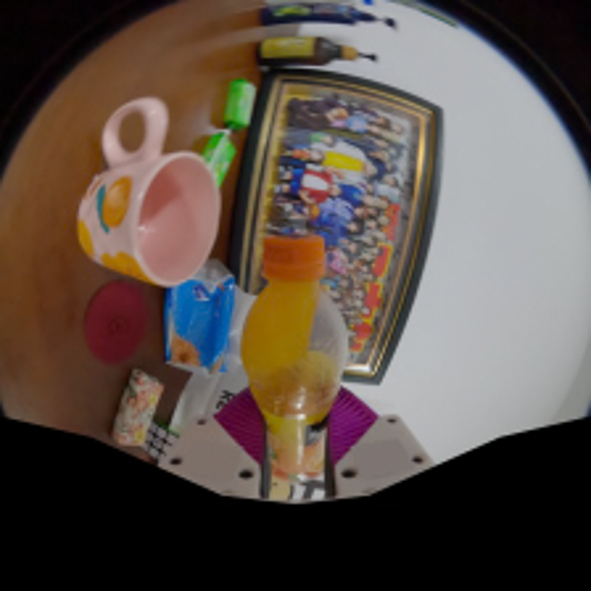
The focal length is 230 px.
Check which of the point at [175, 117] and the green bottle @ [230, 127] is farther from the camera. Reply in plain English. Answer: Depth comparison of the point at [175, 117] and the green bottle @ [230, 127]: the farther is the green bottle @ [230, 127].
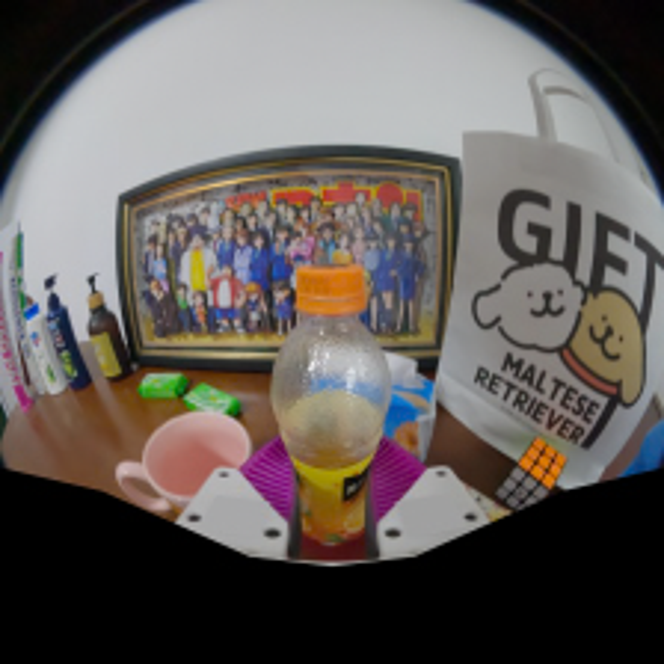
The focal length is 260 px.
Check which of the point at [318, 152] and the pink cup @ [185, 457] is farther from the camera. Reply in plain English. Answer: Depth comparison of the point at [318, 152] and the pink cup @ [185, 457]: the farther is the point at [318, 152].
